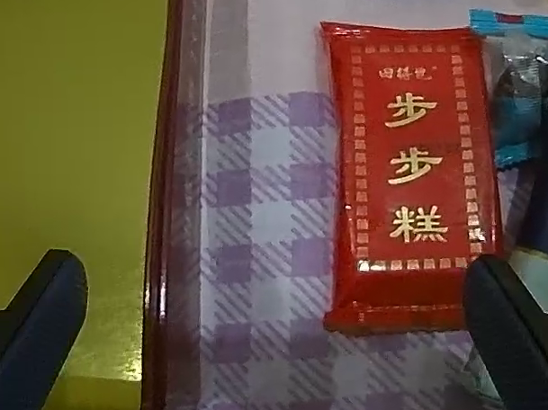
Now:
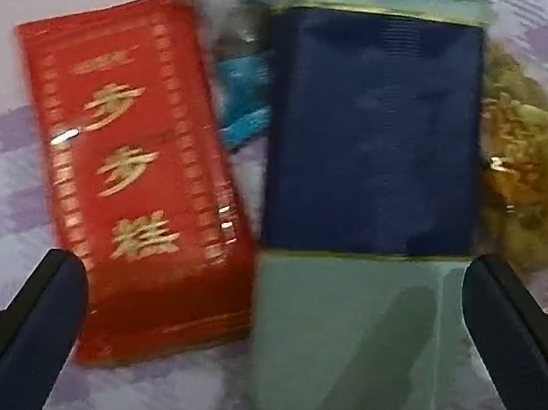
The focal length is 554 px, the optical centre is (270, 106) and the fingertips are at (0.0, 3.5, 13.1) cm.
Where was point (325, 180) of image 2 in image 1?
out of view
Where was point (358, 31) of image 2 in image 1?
out of view
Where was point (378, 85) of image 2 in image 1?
out of view
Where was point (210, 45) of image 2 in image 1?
[493, 82]
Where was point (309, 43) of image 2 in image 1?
out of view
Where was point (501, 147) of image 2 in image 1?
out of view
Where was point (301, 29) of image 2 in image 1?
out of view
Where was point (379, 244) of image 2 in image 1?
out of view
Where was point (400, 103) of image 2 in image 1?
out of view
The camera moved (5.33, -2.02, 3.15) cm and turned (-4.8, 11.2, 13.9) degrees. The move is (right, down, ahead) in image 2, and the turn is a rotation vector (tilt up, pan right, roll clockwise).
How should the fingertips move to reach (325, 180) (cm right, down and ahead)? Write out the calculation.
Same point in image 1: out of view, so can't triangulate
Depth by eye ~ 12.8 cm
Right of the camera = (x - centre x) * depth / focal length = (325 - 270) * 12.8 / 554 = 1.3 cm
Down from the camera = (y - centre y) * depth / focal length = (180 - 106) * 12.8 / 554 = 1.7 cm
Offset = (right, down, depth) - fingertips = (1.3, 1.7, 12.8) - (0.0, 3.5, 13.1) = (1.3, -1.8, -0.3) cm
Between the fingers? maybe
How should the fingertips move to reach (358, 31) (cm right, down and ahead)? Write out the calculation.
Same point in image 1: out of view, so can't triangulate
Depth by eye ~ 13.1 cm
Right of the camera = (x - centre x) * depth / focal length = (358 - 270) * 13.1 / 554 = 2.1 cm
Down from the camera = (y - centre y) * depth / focal length = (31 - 106) * 13.1 / 554 = -1.8 cm
Offset = (right, down, depth) - fingertips = (2.1, -1.8, 13.1) - (0.0, 3.5, 13.1) = (2.1, -5.3, 0.0) cm
Between the fingers? no
